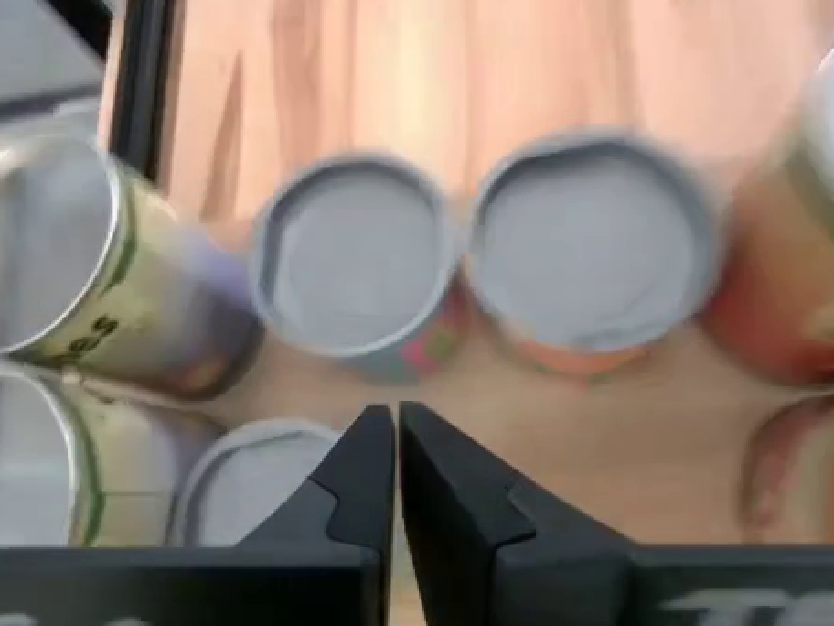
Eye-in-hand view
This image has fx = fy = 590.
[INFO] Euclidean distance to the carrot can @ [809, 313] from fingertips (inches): 4
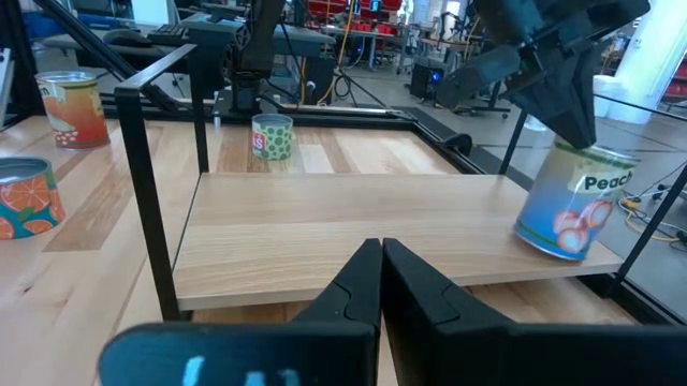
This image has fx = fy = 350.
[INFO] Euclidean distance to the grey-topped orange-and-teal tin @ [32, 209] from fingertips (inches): 15
